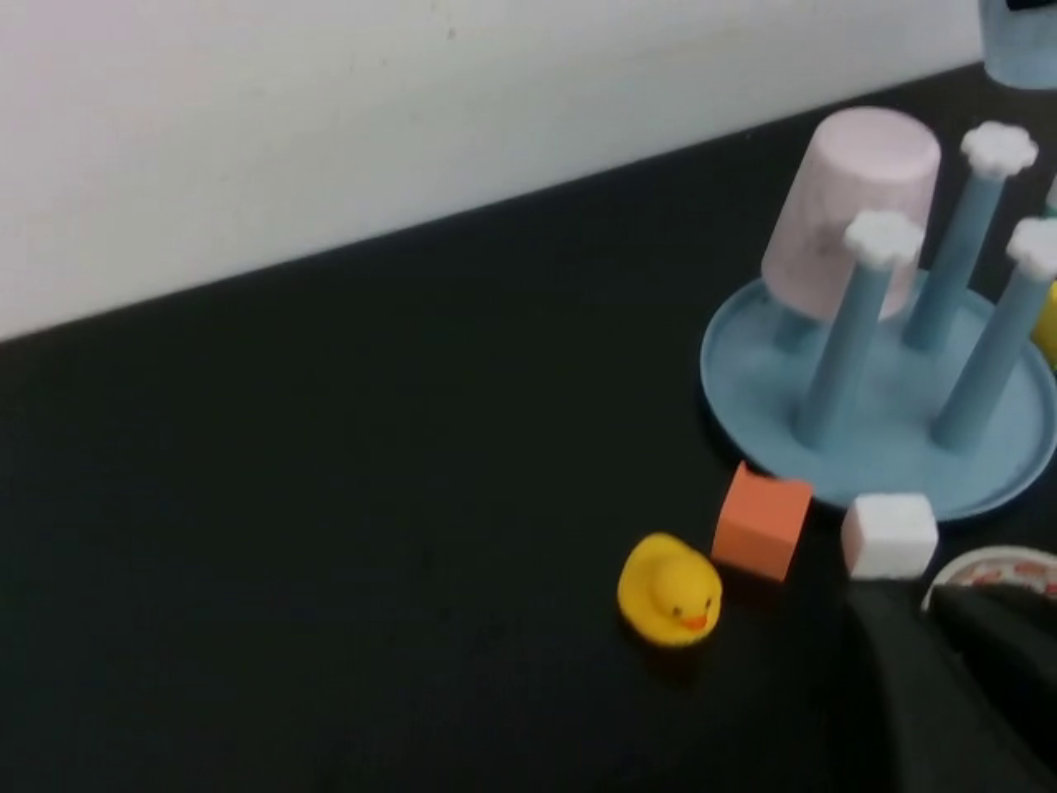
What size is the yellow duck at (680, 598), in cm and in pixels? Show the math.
Real size ≈ 4.9 cm
Edge pixels: (623, 569), (717, 617)
Size in the image = √((717 - 623)² + (617 - 569)²) = 106 px
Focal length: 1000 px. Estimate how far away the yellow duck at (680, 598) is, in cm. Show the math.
Depth = focal length × real size / size in the image = 1000 × 4.9 / 106 = 46.2 cm
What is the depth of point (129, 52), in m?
0.53
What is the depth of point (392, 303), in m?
0.64
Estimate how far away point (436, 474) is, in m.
0.54
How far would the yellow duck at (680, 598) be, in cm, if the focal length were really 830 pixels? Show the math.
Depth = focal length × real size / size in the image = 830 × 4.9 / 106 = 38.4 cm
